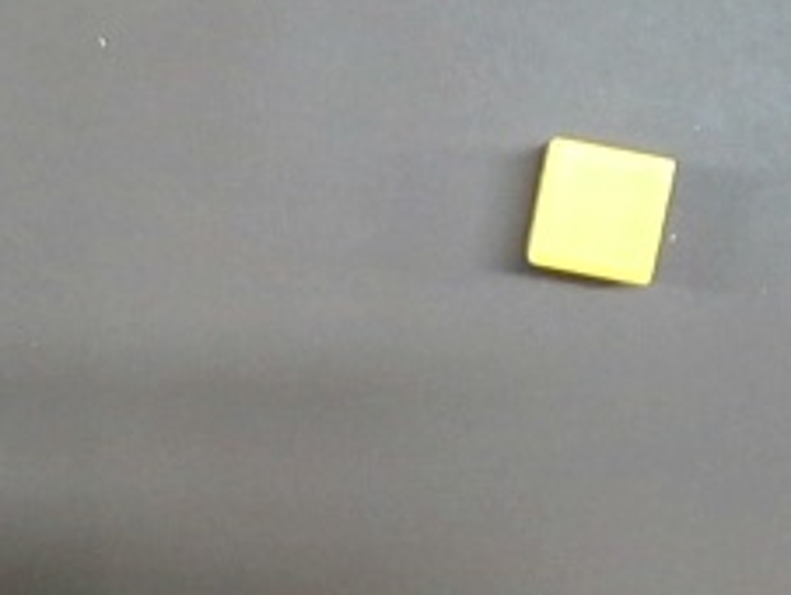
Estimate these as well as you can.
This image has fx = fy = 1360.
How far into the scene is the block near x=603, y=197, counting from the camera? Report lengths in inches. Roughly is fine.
21 in.
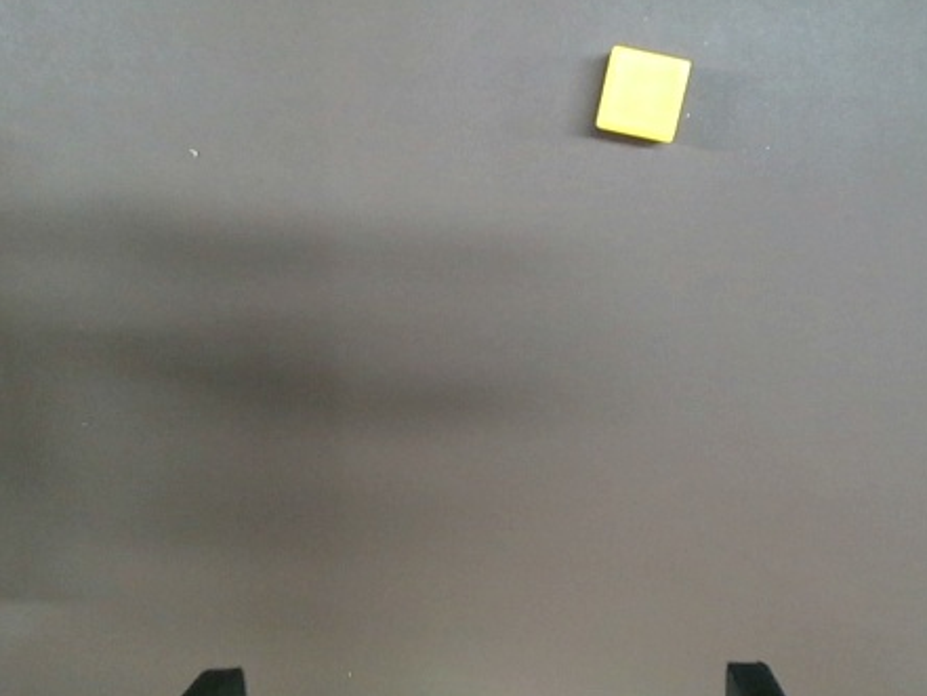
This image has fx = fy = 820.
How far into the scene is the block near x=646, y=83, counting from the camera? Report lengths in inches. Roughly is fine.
20 in.
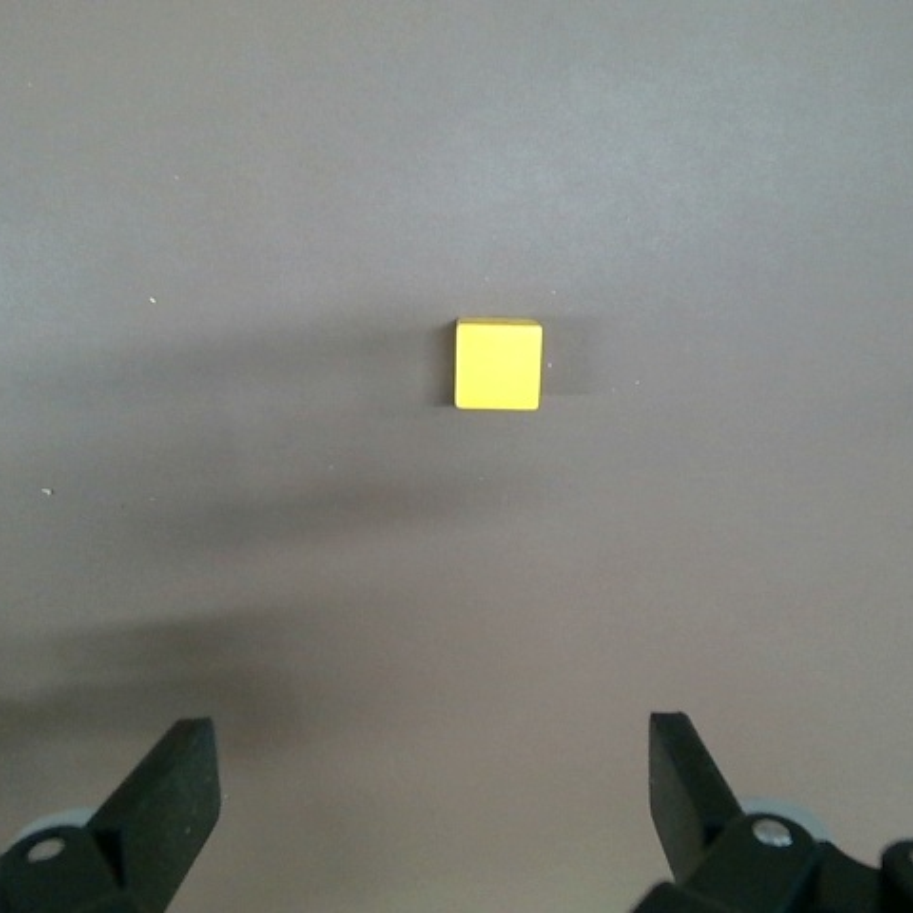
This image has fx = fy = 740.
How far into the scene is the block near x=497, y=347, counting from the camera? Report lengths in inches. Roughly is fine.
17 in.
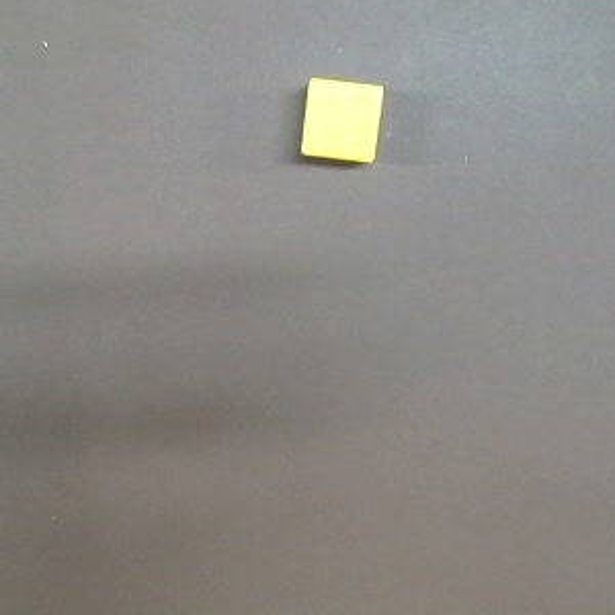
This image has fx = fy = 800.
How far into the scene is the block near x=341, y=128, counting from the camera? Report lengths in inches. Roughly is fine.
21 in.
